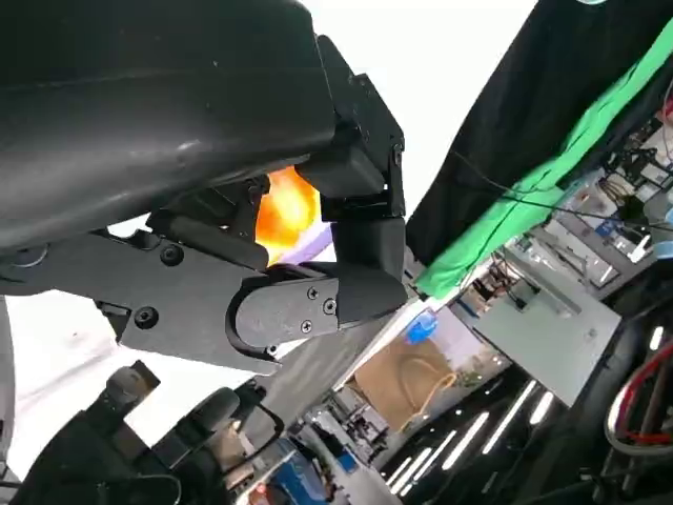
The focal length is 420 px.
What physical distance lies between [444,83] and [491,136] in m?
0.341

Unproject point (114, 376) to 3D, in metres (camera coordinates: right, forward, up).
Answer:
(-0.177, 0.319, -0.095)

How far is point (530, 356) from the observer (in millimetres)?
1244

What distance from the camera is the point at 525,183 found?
2.565ft

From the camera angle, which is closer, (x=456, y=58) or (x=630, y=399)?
(x=456, y=58)

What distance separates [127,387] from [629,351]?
500.1cm

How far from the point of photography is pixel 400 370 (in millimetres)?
1413

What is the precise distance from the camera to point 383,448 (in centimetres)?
503.1

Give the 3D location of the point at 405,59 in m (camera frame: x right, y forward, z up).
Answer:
(0.054, 0.350, 0.166)

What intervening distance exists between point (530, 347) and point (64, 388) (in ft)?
4.053

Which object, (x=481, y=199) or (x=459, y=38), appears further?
(x=481, y=199)

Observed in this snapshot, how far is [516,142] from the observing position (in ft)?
2.419

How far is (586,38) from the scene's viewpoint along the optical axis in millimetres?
612

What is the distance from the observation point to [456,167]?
0.796m

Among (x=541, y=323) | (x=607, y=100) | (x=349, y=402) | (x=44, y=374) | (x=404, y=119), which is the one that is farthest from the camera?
(x=349, y=402)

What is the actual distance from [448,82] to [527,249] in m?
1.177

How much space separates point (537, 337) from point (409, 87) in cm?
113.7

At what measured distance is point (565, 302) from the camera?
137.8cm

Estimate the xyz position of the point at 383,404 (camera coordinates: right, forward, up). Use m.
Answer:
(0.138, 1.385, -0.505)

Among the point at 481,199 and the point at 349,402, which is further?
the point at 349,402

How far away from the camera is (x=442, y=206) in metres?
0.850

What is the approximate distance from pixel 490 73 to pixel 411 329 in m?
0.957

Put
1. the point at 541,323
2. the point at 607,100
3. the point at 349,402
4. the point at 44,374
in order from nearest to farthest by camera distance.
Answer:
the point at 44,374 < the point at 607,100 < the point at 541,323 < the point at 349,402
